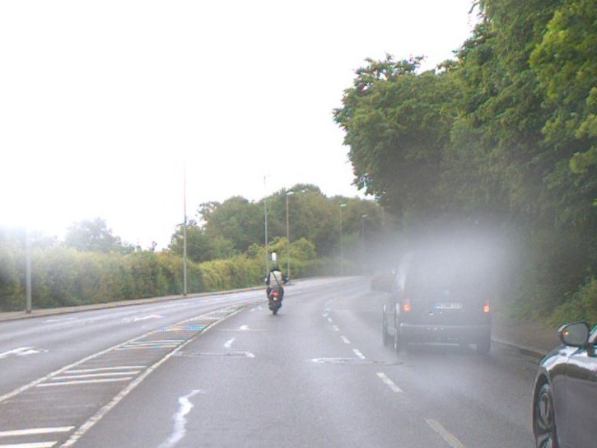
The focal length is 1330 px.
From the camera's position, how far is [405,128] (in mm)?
51668

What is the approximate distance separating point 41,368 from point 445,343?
904cm

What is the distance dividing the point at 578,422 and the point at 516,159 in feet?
65.7

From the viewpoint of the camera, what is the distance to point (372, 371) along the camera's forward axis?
694 inches

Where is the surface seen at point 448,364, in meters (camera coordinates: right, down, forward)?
(2.18, 1.94, 19.34)

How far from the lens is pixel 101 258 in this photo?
7011 cm

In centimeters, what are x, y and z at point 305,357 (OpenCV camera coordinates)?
(10, 192, 1995)

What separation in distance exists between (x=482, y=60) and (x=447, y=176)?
15585 millimetres

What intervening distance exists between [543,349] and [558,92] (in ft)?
15.9

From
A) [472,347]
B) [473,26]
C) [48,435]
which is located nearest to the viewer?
[48,435]

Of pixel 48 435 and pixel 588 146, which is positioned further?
pixel 588 146

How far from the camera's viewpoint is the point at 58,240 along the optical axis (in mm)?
62070

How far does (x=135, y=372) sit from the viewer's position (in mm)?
17049

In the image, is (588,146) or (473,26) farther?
(473,26)

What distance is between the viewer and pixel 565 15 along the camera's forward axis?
22.1 metres

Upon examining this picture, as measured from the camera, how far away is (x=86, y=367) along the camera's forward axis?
17.8 m

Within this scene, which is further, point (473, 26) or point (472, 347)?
point (473, 26)

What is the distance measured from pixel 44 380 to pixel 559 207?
65.8 ft

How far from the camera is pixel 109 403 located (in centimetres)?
1343

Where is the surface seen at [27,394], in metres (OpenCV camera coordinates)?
(-2.91, 1.74, 14.18)

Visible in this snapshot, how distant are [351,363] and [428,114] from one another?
32476mm

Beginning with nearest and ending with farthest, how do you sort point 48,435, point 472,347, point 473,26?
point 48,435
point 472,347
point 473,26

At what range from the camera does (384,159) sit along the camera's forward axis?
52.9m
